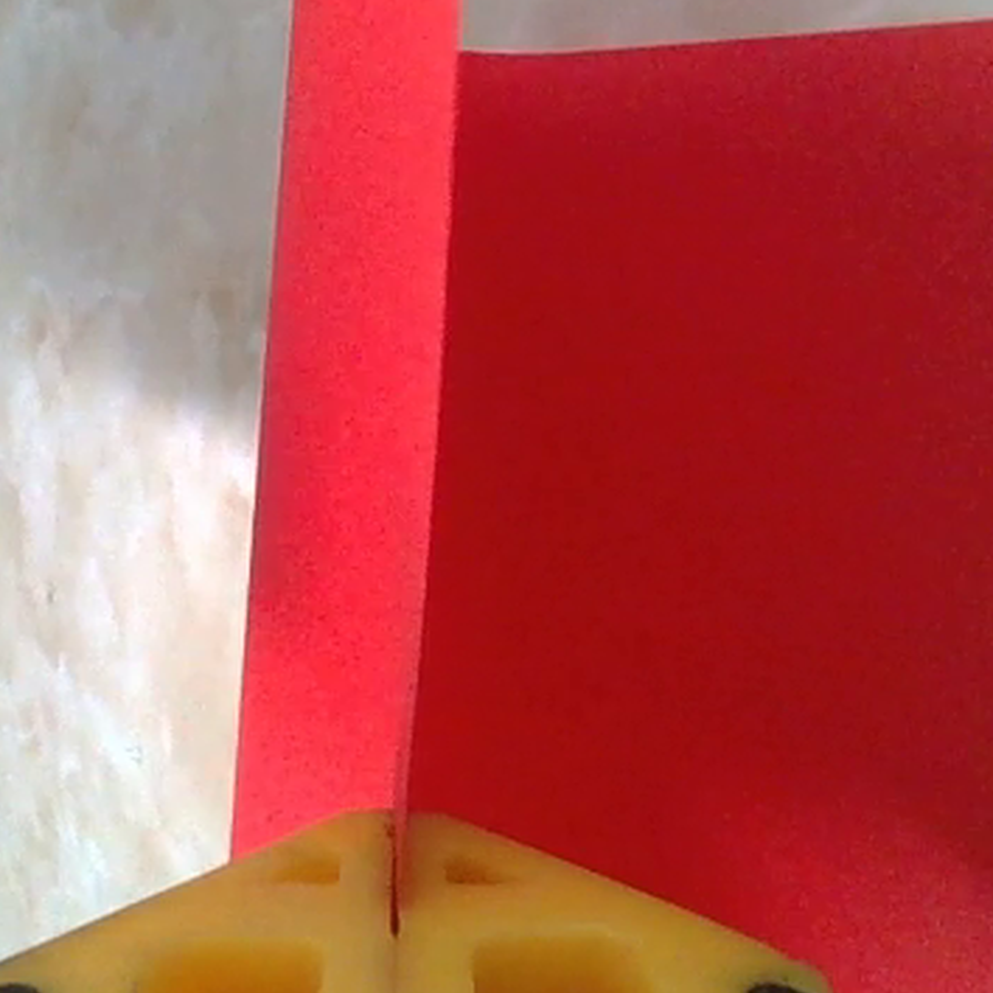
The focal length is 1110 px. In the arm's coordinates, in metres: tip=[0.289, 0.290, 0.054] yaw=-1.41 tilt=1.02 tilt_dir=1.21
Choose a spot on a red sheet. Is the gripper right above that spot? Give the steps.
Red sheet: pixel (834, 472)
Spot straight below the gripper: (679, 791)
Offset right in the picture: about 0.017 m
Offset up in the picture: about 0.034 m
Picture right, in the arm's axes = (cos(yaw), sin(yaw)) = (cos(-1.41), sin(-1.41)) = (0.160, -0.987)
Picture up, in the arm's axes = (-sin(yaw), cos(yaw)) = (0.987, 0.160)
Move = offset right * picture right + offset up * picture up = 0.017 * (0.160, -0.987) + 0.034 * (0.987, 0.160) = (0.036, -0.011) m
Target = tip + move = (0.289, 0.290) + (0.036, -0.011) = (0.325, 0.279) m
Length of the move = sqrt(0.036^2 + (-0.011)^2) = 0.038 m
Lined up (within 0.02 m)? 0.038 >= 0.02, so no
